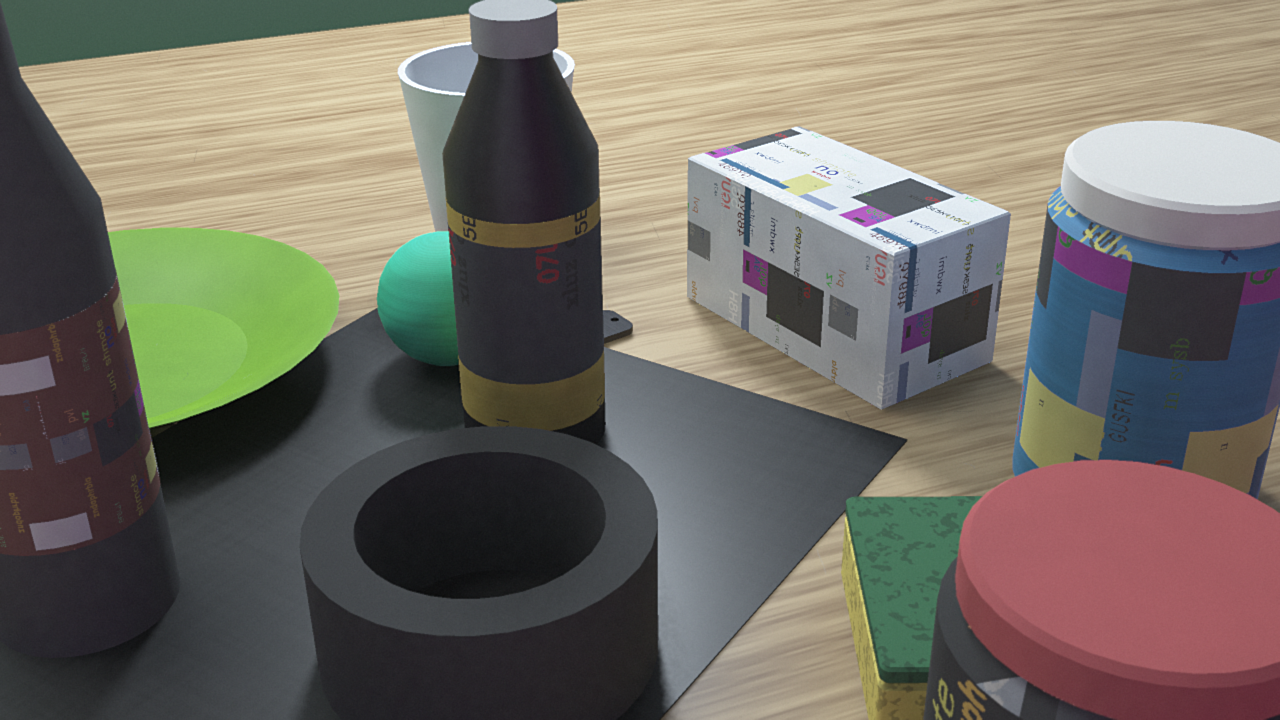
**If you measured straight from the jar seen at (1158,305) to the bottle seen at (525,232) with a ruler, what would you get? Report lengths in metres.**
0.210 metres

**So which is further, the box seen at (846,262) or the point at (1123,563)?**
The box seen at (846,262)

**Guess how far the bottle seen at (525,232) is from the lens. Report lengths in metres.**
0.501 metres

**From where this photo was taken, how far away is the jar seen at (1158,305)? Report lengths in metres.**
0.450 metres

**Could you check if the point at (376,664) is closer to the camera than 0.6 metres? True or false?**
True

